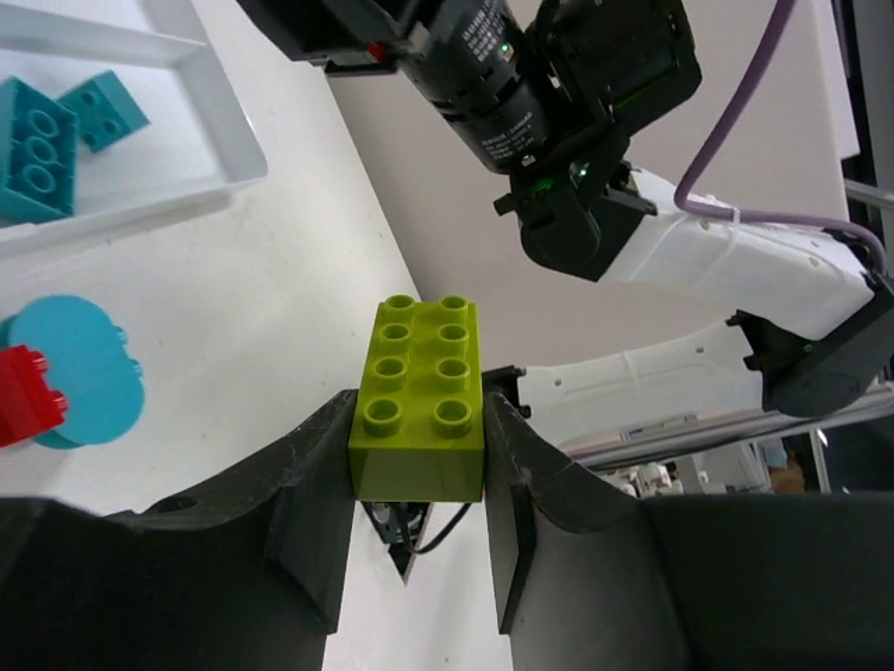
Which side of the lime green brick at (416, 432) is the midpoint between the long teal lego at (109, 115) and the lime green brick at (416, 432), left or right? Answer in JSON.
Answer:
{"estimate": "left"}
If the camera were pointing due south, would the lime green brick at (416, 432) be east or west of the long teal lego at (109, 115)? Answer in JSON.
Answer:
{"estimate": "west"}
